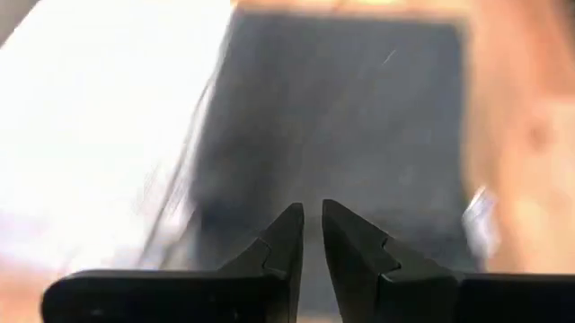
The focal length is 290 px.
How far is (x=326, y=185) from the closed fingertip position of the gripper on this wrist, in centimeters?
10.9

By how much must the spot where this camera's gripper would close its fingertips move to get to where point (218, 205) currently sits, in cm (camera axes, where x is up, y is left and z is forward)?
(-0.9, 6.0, 9.5)

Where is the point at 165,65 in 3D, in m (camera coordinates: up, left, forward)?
(0.085, 0.107, 0.249)

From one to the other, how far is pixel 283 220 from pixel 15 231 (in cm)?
21.1

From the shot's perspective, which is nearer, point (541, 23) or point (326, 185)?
point (326, 185)

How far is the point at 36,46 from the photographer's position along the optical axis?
252 mm

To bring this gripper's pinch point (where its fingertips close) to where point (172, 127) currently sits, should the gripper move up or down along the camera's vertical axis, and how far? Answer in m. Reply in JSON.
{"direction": "up", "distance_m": 0.047}

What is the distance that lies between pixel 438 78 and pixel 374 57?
6.1cm

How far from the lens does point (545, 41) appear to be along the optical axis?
28.7 cm

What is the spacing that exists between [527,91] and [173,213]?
12.55 inches

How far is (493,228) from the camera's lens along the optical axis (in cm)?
21.1

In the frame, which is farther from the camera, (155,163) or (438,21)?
(438,21)

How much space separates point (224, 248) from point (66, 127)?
15.0 centimetres

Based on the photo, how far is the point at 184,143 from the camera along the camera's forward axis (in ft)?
0.720

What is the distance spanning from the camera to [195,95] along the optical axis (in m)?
0.238

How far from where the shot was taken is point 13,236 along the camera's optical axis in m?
0.191

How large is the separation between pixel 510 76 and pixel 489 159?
97 mm

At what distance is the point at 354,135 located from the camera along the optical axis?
233 mm

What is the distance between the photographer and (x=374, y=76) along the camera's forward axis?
0.258 m

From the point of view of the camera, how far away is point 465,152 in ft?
0.762

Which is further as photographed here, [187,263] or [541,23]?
[541,23]

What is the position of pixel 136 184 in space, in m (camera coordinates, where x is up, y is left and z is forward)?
(-0.014, 0.109, 0.205)

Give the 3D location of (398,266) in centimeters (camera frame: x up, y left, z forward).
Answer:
(-2.1, -2.3, 6.1)

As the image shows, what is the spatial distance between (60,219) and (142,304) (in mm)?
211

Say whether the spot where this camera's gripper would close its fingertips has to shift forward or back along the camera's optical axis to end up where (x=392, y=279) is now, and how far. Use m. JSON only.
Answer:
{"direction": "back", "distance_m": 0.054}
